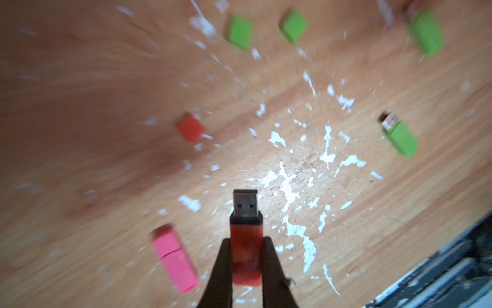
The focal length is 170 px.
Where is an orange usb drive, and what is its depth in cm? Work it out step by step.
Pixel: (246, 217)
Endpoints: (230, 238), (263, 238)
Apparent span = 263 − 230 = 33 px
Physical span ≈ 1.5 cm
Depth = focal length × physical span / apparent span = 170 × 1.5 / 33 = 7.7 cm
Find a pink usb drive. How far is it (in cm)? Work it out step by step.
Pixel: (170, 250)
Endpoints: (161, 232), (189, 290)
Apparent span = √((189 − 161)² + (290 − 232)²) = 64 px
Physical span ≈ 6.0 cm
Depth = focal length × physical span / apparent span = 170 × 6.0 / 64 = 15.9 cm
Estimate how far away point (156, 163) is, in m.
0.14
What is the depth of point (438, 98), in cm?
19.9
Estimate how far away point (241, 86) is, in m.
0.15
